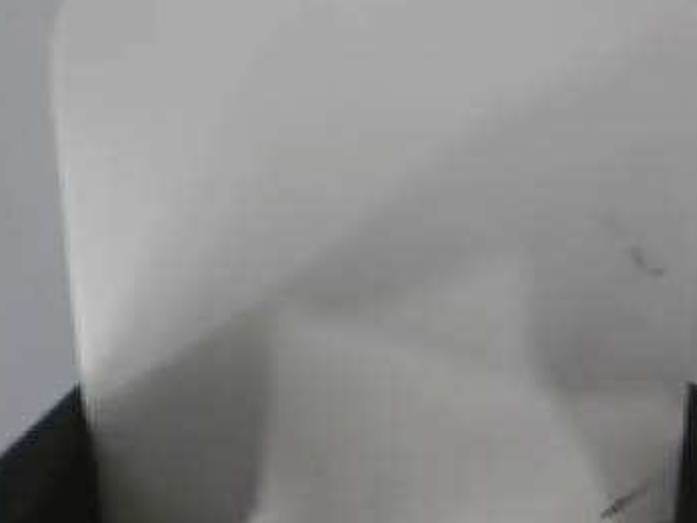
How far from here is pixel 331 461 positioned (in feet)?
0.333

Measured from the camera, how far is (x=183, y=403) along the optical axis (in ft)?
0.327

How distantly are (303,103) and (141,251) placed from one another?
0.83 inches

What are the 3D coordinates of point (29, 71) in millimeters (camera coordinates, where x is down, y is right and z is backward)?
(-23, -38, -120)

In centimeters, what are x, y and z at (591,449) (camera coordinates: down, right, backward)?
(1.9, 2.5, -10.0)

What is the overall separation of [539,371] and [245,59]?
0.137 ft

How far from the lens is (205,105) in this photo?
3.54 inches

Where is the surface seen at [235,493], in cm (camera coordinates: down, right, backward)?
(2.4, -1.2, -10.3)

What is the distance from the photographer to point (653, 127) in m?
0.089

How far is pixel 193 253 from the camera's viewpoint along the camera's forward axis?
0.309 feet

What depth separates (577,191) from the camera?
0.091 metres

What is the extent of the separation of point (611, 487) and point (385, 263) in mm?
34

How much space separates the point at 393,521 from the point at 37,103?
0.065 metres

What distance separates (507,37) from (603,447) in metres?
0.043

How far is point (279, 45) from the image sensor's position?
0.088m

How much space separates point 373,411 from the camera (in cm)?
10.0

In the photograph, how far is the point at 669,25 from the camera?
87 millimetres
